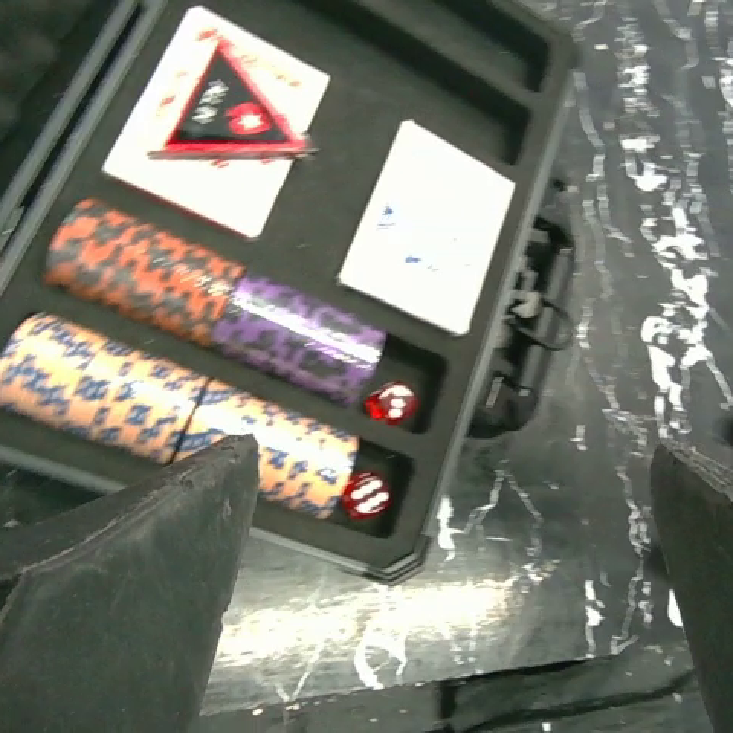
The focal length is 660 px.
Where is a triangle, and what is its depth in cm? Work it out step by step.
Location: (232, 125)
Edges: (188, 99), (282, 156)
Size in pixels = sqrt((282 - 188)^2 + (156 - 99)^2) = 110 px
Actual size: about 4.6 cm
Distance from the camera = focal length * actual size / size in pixels = 660 * 4.6 / 110 = 27.6 cm
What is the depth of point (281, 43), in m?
0.314
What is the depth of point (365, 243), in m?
0.311
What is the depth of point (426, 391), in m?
0.332
